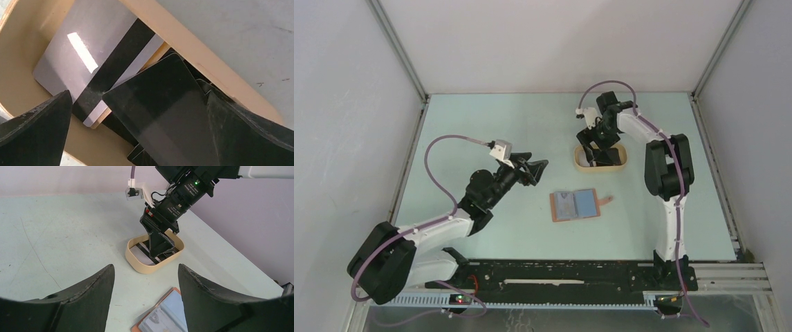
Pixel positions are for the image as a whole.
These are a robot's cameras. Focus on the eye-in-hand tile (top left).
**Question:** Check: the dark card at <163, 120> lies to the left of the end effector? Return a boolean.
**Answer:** false

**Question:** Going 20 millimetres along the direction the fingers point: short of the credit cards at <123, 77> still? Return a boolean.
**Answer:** false

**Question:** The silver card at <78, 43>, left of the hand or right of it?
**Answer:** I'd say left.

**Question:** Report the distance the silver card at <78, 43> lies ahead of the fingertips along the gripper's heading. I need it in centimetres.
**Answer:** Estimated 2.5 centimetres.

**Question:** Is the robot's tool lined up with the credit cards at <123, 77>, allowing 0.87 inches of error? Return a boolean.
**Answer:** true

